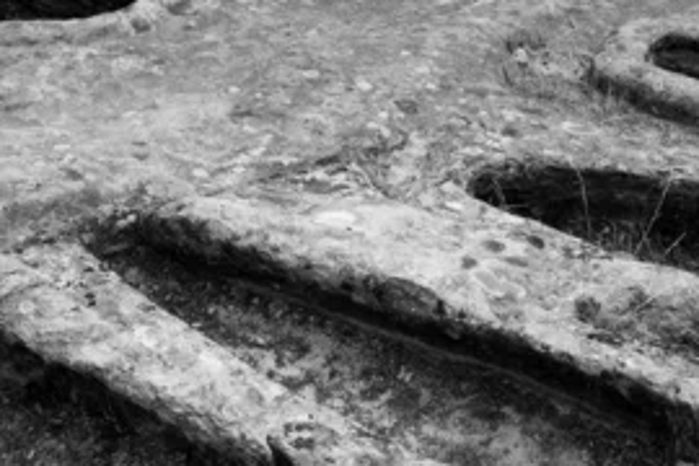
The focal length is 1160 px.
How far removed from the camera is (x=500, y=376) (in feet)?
17.2

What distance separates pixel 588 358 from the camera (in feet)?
15.9

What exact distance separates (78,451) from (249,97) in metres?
2.88

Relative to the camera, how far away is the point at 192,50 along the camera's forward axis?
8010 millimetres

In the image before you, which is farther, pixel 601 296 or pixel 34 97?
pixel 34 97

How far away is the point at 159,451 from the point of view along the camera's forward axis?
4983mm

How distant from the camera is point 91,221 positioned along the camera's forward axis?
19.9 feet

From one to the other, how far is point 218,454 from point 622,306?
1919 mm

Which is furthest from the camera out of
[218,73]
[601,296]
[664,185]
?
[218,73]

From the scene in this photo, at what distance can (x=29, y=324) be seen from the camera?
17.1ft

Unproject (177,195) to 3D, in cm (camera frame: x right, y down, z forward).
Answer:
(-91, -20, 623)

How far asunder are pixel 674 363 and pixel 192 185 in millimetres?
2781

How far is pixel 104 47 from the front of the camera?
7965 mm

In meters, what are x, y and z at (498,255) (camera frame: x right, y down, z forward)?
(0.71, 0.10, 5.49)

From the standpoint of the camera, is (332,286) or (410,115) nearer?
(332,286)

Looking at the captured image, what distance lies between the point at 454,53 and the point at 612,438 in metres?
3.60

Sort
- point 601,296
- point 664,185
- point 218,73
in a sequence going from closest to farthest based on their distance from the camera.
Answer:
point 601,296 → point 664,185 → point 218,73

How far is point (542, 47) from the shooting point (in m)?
8.21

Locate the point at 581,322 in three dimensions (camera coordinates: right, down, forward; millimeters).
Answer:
(1029, 396, 5113)

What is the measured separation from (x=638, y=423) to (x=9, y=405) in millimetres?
2816

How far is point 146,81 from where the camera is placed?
759 cm

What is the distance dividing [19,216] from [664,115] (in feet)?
13.0

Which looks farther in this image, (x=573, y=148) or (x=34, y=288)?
(x=573, y=148)
